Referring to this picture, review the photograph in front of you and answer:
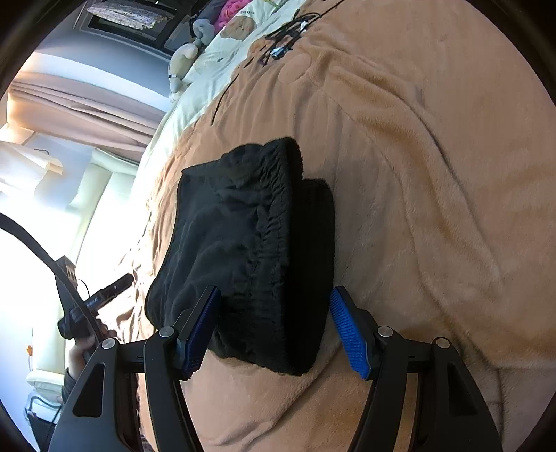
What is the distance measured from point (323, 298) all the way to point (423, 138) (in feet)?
0.363

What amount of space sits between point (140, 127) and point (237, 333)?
1.368 meters

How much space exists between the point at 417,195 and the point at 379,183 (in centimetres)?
2.6

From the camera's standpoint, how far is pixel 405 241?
3.93 inches

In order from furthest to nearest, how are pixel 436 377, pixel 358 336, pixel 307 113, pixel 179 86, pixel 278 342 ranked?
pixel 179 86, pixel 307 113, pixel 278 342, pixel 358 336, pixel 436 377

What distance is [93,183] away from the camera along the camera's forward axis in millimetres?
1053

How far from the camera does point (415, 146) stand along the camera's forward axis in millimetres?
102

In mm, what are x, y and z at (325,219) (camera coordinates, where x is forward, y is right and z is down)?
(130, 30, -8)

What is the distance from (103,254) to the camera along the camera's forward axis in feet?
3.141

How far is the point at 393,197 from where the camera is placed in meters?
0.110

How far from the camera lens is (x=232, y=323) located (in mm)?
117

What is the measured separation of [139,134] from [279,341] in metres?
1.422

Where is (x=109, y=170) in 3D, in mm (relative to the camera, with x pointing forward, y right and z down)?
(1168, -1162, -440)

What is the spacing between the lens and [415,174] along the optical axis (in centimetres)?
10.1

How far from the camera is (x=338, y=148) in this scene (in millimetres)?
146

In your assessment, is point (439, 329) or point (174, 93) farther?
point (174, 93)

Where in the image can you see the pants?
[250,243]

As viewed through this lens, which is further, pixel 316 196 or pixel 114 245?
pixel 114 245
